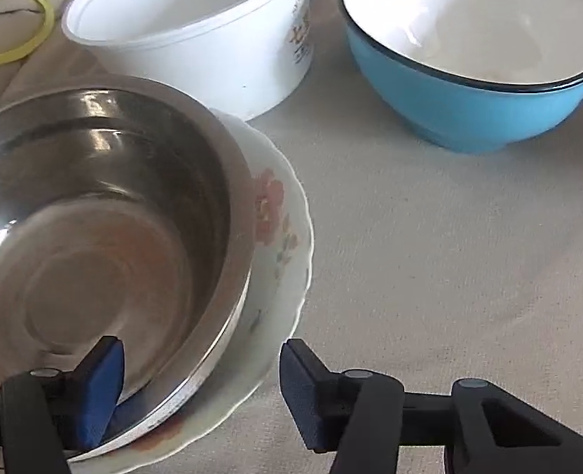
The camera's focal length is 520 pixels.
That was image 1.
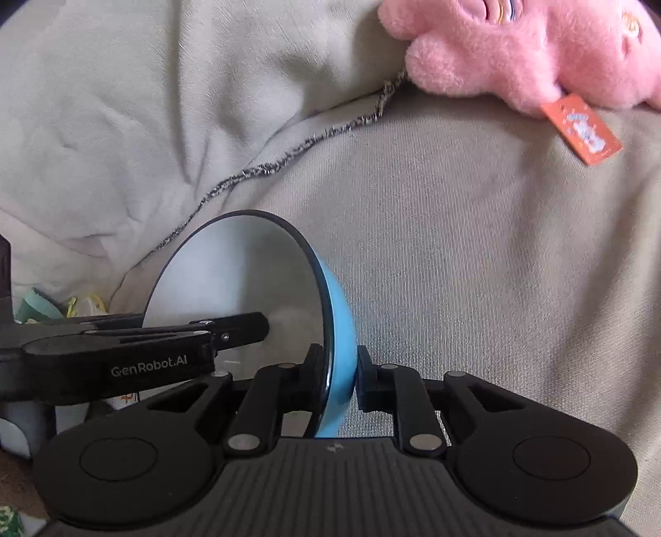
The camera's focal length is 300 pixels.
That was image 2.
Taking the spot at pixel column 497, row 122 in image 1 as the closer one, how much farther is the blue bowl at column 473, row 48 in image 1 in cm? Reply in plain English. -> Depth difference is 6.9cm.
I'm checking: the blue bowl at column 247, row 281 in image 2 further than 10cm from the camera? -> yes
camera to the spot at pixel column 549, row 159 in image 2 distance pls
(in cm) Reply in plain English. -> 14.0cm from the camera.
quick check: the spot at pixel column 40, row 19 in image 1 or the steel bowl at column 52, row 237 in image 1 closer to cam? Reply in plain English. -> The steel bowl at column 52, row 237 in image 1 is in front.
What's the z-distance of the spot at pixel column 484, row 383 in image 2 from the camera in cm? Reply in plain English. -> Looks like 8.0cm.
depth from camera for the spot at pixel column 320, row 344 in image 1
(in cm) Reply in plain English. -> Estimated at 21.9cm.
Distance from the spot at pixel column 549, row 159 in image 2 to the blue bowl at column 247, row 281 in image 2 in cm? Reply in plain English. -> It comes to 19.4cm.
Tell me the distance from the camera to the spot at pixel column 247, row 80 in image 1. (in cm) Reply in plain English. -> Roughly 25.5cm.
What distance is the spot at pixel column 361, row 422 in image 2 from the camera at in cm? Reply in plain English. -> Its depth is about 15.6cm.
